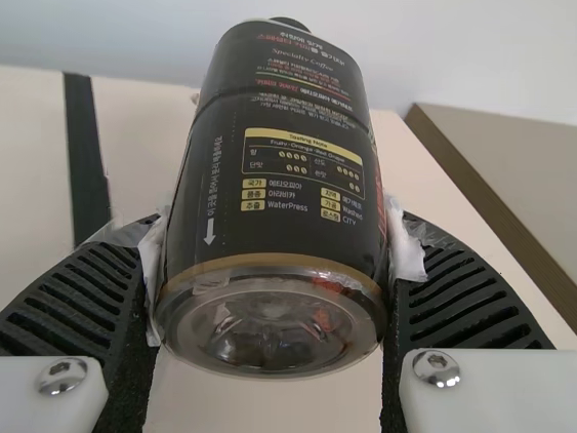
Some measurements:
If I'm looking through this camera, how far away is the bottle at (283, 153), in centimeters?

9.8 centimeters.

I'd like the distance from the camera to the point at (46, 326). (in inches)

Looks like 3.0 inches.

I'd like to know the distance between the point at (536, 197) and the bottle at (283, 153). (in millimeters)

Looks like 418 millimeters.

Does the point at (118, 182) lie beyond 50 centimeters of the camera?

Nope.

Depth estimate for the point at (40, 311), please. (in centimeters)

That's 7.9 centimeters.

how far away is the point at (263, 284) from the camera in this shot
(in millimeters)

83 millimeters from the camera.

